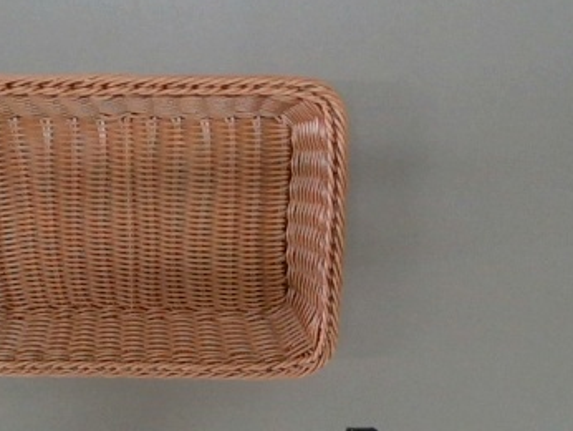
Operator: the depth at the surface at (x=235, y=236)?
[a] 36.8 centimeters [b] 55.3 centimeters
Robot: b
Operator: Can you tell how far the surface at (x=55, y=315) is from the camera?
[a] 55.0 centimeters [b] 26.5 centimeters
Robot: a
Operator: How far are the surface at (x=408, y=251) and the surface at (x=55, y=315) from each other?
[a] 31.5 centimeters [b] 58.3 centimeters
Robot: a
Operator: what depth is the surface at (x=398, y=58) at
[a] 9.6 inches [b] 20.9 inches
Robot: b
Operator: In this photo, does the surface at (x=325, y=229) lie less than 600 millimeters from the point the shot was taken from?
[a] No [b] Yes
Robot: b
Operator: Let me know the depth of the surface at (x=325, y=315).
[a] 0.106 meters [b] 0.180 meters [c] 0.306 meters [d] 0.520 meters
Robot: d
